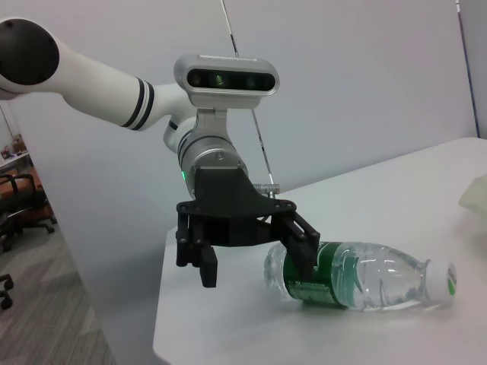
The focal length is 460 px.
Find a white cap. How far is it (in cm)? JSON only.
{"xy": [440, 279], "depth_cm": 37.6}
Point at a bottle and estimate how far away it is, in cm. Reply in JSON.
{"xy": [355, 275], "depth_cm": 41.0}
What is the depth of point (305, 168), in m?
0.875
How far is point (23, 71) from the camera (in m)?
0.409
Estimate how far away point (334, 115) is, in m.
0.852
